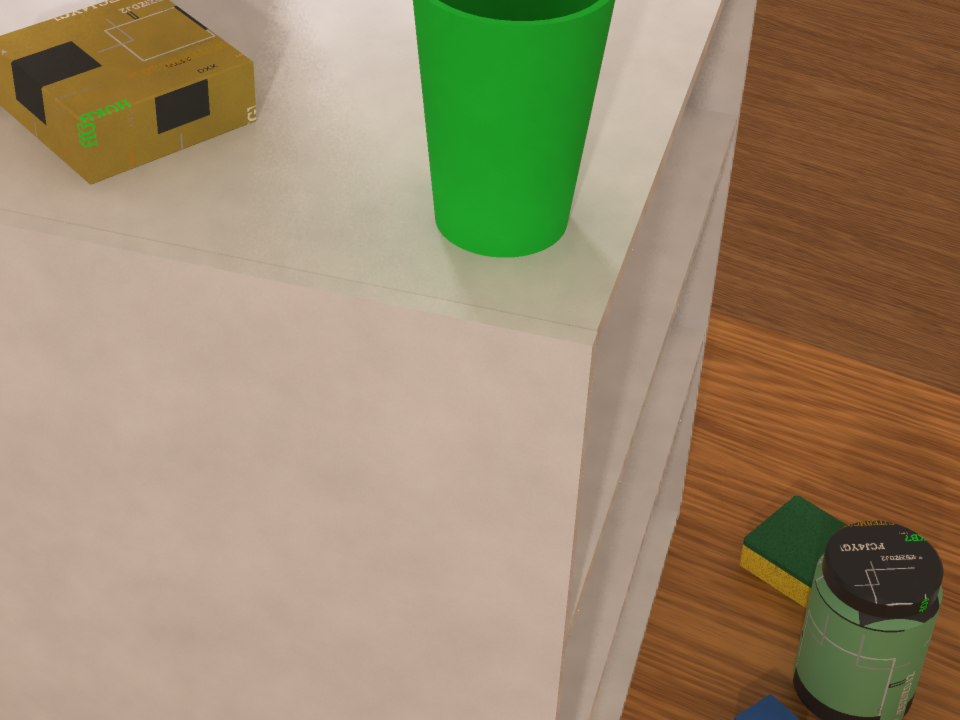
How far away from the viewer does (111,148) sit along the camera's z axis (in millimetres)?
688

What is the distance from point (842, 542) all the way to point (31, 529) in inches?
20.18

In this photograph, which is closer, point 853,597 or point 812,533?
point 853,597

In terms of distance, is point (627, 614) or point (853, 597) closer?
point (853, 597)

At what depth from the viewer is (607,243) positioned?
0.675 metres

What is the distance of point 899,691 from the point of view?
1097 mm

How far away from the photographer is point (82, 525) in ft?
2.504

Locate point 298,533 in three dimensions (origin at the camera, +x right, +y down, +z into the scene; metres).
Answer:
(-0.073, 0.070, 0.729)

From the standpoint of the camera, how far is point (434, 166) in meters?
0.656

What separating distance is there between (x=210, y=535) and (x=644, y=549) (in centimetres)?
53.2

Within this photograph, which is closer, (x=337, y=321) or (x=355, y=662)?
(x=337, y=321)

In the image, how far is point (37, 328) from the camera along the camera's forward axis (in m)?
0.698

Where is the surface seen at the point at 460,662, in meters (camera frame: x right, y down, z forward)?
(-0.008, 0.125, 0.750)

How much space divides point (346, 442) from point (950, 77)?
2.645 metres

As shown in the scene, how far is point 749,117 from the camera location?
3.009 meters

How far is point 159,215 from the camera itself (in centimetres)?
67.8
